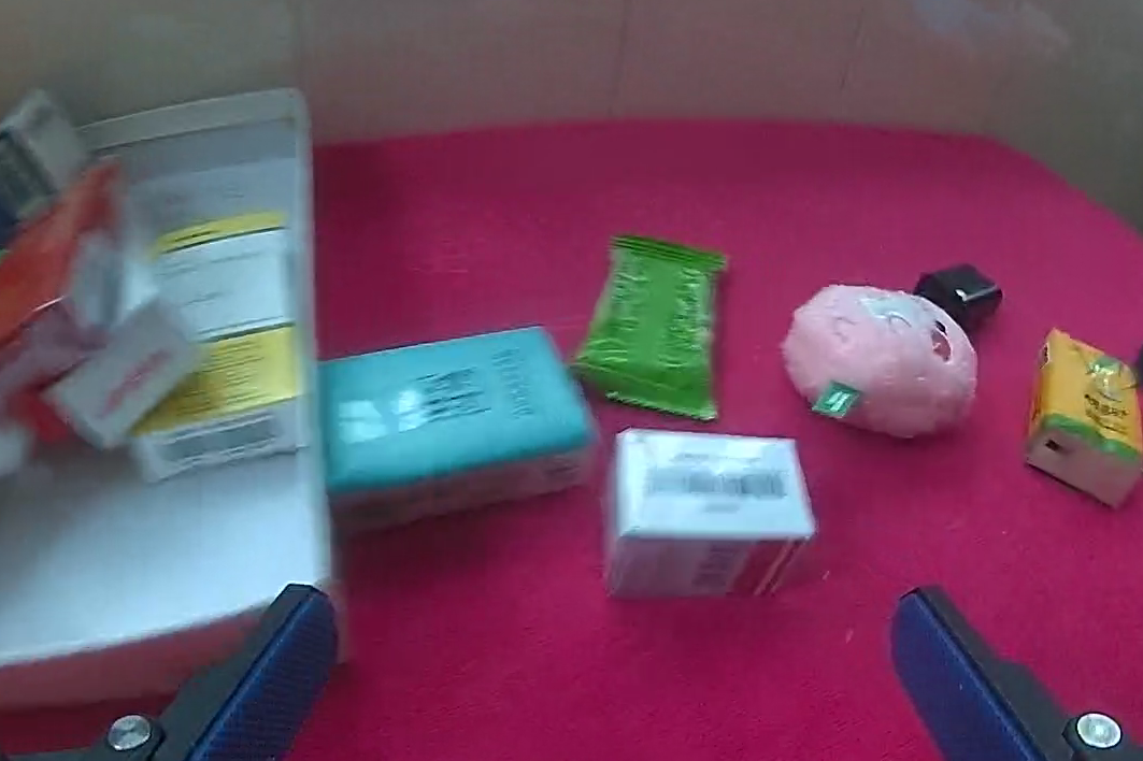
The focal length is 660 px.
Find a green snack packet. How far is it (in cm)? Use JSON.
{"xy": [656, 341], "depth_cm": 23.4}
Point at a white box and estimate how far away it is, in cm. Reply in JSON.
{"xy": [710, 513], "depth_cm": 15.8}
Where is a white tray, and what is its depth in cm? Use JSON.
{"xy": [65, 561], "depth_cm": 14.1}
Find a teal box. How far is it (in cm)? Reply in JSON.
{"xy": [452, 427], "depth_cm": 17.1}
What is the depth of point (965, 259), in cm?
34.9
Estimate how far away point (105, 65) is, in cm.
24.6
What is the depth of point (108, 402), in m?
0.143
